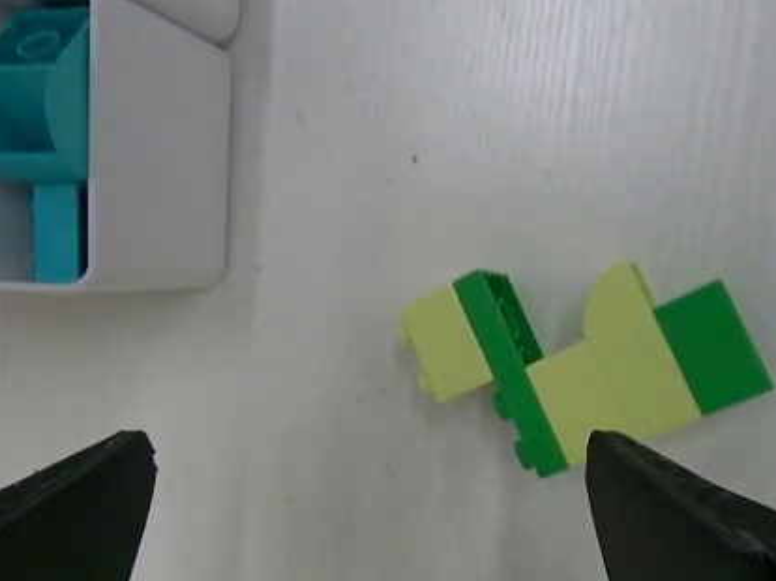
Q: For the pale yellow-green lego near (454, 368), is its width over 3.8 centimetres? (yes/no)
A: No
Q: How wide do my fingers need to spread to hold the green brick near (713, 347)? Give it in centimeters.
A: 1.8
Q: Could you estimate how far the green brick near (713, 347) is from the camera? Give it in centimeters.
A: 19.0
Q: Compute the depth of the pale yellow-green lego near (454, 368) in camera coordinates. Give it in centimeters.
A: 21.9
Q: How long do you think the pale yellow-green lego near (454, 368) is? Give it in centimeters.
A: 3.1
